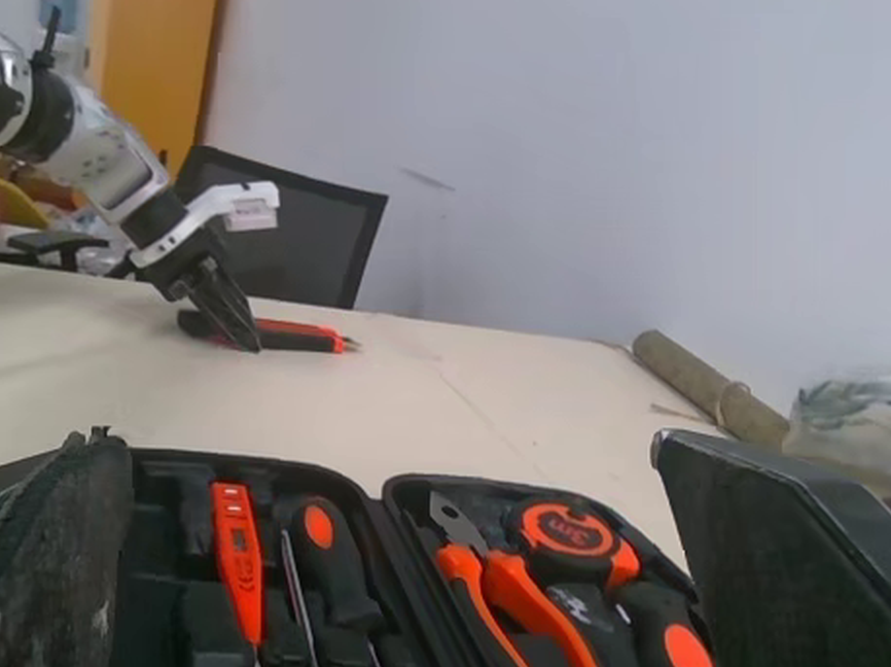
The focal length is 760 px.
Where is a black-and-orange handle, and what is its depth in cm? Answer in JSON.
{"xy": [323, 539], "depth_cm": 33.1}
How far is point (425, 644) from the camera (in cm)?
28.2
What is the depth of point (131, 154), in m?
0.527
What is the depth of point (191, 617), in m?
0.271
